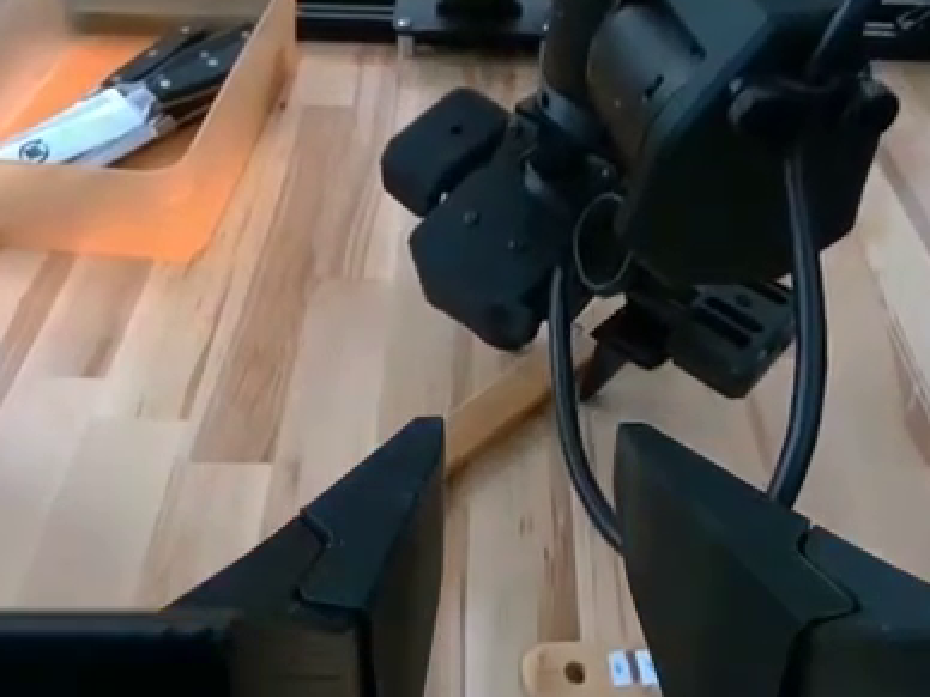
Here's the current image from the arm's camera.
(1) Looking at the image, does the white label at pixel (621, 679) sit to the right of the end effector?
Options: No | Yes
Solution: Yes
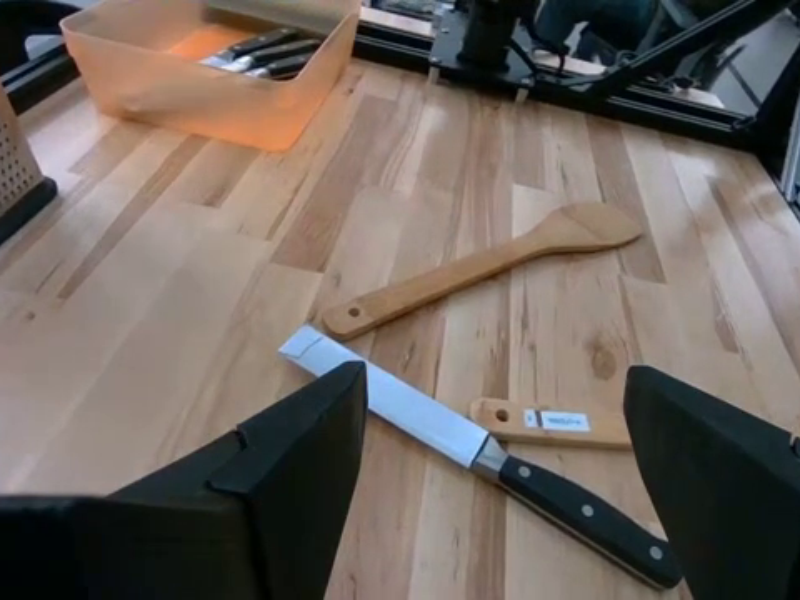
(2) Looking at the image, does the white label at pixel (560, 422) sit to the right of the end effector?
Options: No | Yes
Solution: Yes
